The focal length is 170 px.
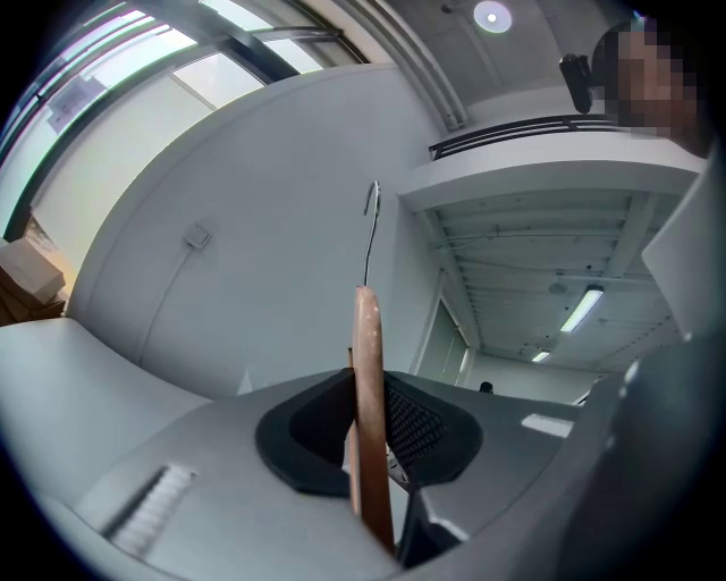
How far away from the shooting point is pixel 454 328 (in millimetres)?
3232

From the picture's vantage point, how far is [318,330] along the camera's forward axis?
0.89m

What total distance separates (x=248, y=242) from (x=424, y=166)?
1.55 m

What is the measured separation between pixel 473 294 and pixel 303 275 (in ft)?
9.25

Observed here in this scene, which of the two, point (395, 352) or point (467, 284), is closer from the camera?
point (395, 352)

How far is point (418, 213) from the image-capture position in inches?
59.34

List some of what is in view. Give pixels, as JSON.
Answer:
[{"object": "hanger", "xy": [365, 387]}]

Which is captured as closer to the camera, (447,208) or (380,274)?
(380,274)

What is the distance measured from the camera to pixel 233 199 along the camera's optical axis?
1.868 ft

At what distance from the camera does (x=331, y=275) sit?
94.1cm

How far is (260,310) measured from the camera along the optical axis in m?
0.68

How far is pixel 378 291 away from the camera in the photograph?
122.2 centimetres

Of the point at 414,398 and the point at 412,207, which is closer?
the point at 414,398

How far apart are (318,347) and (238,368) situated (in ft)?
1.34

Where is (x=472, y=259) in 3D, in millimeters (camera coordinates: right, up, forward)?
(1392, 364, 1936)

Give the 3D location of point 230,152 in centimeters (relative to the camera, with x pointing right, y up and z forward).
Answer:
(-57.4, 59.3, 51.9)

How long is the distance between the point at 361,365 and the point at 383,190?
1.40m

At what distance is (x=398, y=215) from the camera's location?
4.472 feet
